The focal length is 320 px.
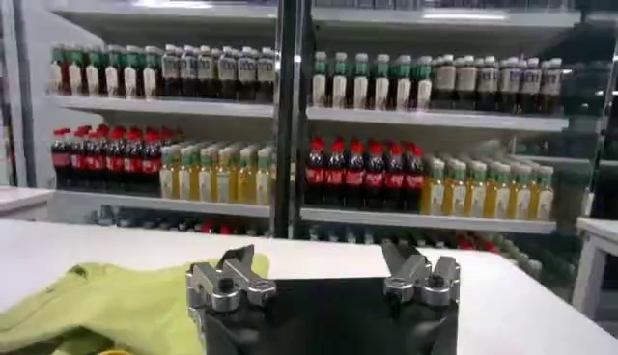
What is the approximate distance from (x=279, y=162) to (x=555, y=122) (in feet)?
3.090

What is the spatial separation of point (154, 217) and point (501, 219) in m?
1.383

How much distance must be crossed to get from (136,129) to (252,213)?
0.648m

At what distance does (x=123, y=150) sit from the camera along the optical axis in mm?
1194

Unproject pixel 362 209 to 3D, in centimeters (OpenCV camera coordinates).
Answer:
(17.7, 9.3, 114.5)

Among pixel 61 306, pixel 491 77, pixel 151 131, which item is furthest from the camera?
pixel 151 131

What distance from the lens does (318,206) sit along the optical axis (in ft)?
3.781

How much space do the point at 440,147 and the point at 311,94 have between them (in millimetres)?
648

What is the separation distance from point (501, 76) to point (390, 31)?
16.68 inches

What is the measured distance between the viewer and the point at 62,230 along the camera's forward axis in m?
0.639

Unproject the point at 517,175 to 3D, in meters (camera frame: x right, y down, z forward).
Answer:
(0.708, -0.030, 1.100)

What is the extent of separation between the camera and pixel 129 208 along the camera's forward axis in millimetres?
1421

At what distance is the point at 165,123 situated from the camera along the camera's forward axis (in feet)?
4.808

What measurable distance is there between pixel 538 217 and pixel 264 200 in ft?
3.179

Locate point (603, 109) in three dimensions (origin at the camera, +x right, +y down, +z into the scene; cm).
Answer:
(87.3, -22.3, 95.1)

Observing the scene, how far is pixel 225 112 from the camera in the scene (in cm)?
116.1

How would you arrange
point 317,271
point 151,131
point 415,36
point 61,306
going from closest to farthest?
1. point 61,306
2. point 317,271
3. point 415,36
4. point 151,131

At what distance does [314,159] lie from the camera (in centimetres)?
114.8

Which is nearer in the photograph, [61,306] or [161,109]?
[61,306]

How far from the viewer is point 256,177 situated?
1.173 metres

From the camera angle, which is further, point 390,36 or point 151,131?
point 151,131

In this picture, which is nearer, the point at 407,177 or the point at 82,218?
the point at 407,177

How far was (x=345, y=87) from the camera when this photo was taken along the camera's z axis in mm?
1135
